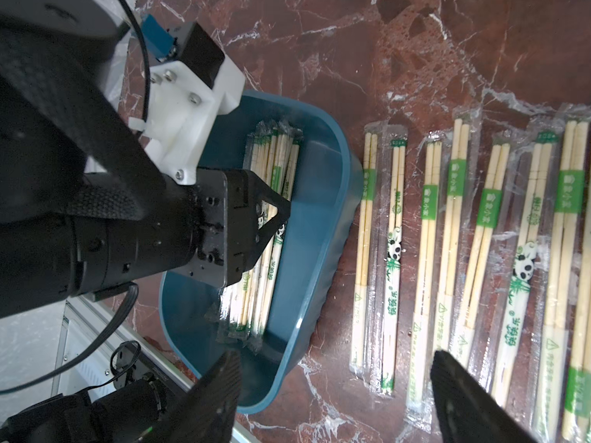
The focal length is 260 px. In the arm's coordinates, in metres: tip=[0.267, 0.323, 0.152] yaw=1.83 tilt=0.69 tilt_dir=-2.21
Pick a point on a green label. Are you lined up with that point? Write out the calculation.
Green label: at (490, 204)
Where the gripper would land, going straight down: (412, 287)
Offset right in the image ≈ 0.058 m
Offset up in the image ≈ 0.063 m
Image right, in the arm's axes = (cos(yaw), sin(yaw)) = (cos(1.83), sin(1.83)) = (-0.256, 0.967)
Image up, in the arm's axes = (-sin(yaw), cos(yaw)) = (-0.967, -0.256)
Move = offset right · image right + offset up · image up = 0.058 · (-0.256, 0.967) + 0.063 · (-0.967, -0.256) = (-0.076, 0.040) m
New position = tip + move = (0.267, 0.323) + (-0.076, 0.040) = (0.191, 0.363) m
Distance to move = √((-0.076)² + 0.040²) = 0.086 m
Lined up (within 0.02 m)? 0.086 ≥ 0.02, so no
